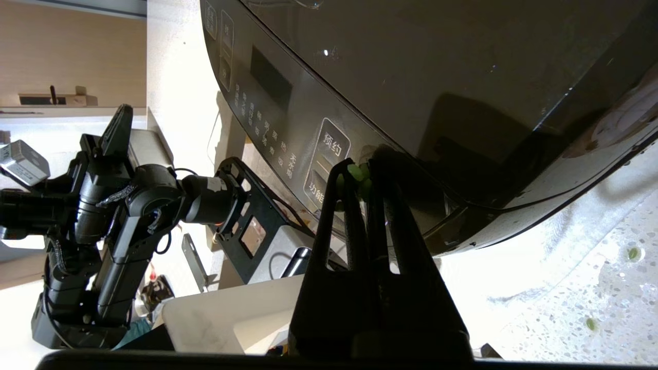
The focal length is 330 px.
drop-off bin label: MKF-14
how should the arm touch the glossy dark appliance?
gently, avoid scratching the shiny surface

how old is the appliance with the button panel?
Can't tell its age from the photo.

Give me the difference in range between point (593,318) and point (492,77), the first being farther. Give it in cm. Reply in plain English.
About 15.4 cm further away.

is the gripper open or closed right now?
It looks closed or nearly closed, with the fingertips close together.

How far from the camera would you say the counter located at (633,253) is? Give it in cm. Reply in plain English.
Roughly 21.6 cm from the viewpoint.

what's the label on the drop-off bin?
MKF-14

